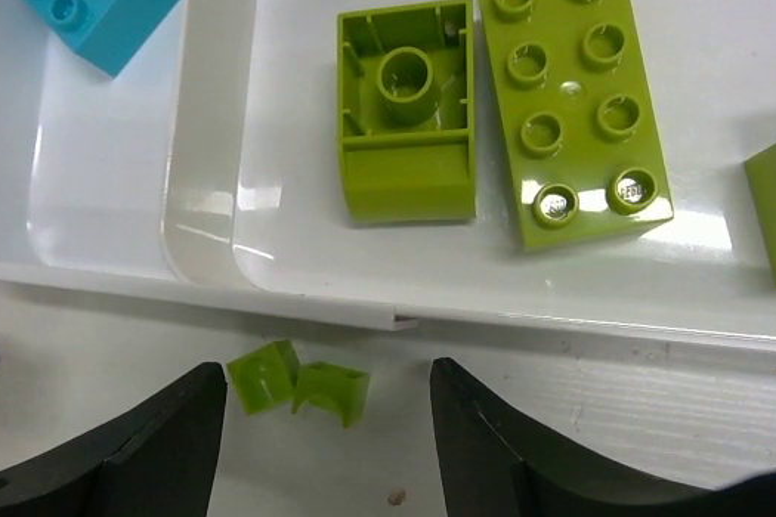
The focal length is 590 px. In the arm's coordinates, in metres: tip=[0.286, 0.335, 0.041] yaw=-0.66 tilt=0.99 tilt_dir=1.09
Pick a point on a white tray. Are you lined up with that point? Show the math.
White tray: pixel (37, 164)
Going straight down, the gripper lands at: (330, 372)
Gap right in the image ≈ -0.099 m
Gap up in the image ≈ 0.067 m
Image right, in the arm's axes = (cos(yaw), sin(yaw)) = (cos(-0.66), sin(-0.66)) = (0.790, -0.613)
Image up, in the arm's axes = (-sin(yaw), cos(yaw)) = (0.613, 0.790)
Move = gap right × image right + gap up × image up = -0.099 × (0.790, -0.613) + 0.067 × (0.613, 0.790) = (-0.037, 0.114) m
Goal = tip + move = (0.286, 0.335) + (-0.037, 0.114) = (0.249, 0.449) m
Length of the move = √((-0.037)² + 0.114²) = 0.120 m
Lined up (within 0.02 m)? 0.120 ≥ 0.02, so no
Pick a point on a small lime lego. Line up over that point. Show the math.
Small lime lego: pixel (263, 375)
Going straight down, the gripper lands at: (330, 372)
Gap right in the image ≈ -0.019 m
Gap up in the image ≈ -0.001 m
Image right, in the arm's axes = (cos(yaw), sin(yaw)) = (cos(-0.66), sin(-0.66)) = (0.790, -0.613)
Image up, in the arm's axes = (-sin(yaw), cos(yaw)) = (0.613, 0.790)
Move = gap right × image right + gap up × image up = -0.019 × (0.790, -0.613) + (-0.001) × (0.613, 0.790) = (-0.016, 0.011) m
Goal = tip + move = (0.286, 0.335) + (-0.016, 0.011) = (0.270, 0.346) m
Length of the move = √((-0.016)² + 0.011²) = 0.019 m
Lined up before the move (within 0.02 m)? 0.019 < 0.02, so yes
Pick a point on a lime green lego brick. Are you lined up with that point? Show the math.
Lime green lego brick: pixel (578, 123)
Going straight down, the gripper lands at: (330, 372)
Gap right in the image ≈ 0.061 m
Gap up in the image ≈ 0.055 m
Image right, in the arm's axes = (cos(yaw), sin(yaw)) = (cos(-0.66), sin(-0.66)) = (0.790, -0.613)
Image up, in the arm's axes = (-sin(yaw), cos(yaw)) = (0.613, 0.790)
Move = gap right × image right + gap up × image up = 0.061 × (0.790, -0.613) + 0.055 × (0.613, 0.790) = (0.082, 0.006) m
Goal = tip + move = (0.286, 0.335) + (0.082, 0.006) = (0.368, 0.341) m
Length of the move = √(0.082² + 0.006²) = 0.082 m
Lined up (within 0.02 m)? 0.082 ≥ 0.02, so no
